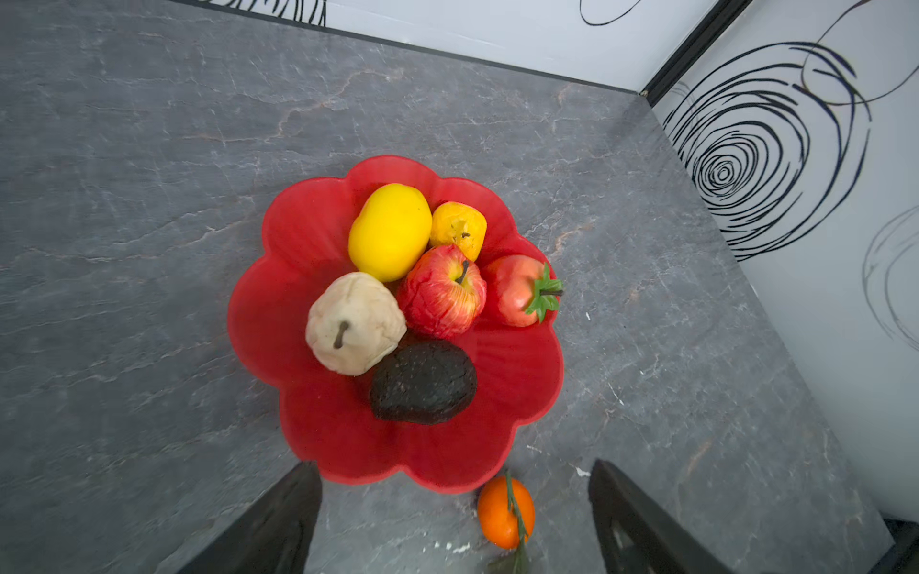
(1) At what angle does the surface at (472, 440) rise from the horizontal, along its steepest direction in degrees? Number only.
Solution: 42
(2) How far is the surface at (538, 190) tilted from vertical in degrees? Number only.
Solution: 90
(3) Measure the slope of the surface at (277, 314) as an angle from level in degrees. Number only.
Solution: 32
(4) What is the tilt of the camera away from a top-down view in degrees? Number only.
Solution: 32
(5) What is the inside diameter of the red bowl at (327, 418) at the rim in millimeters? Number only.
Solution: 233
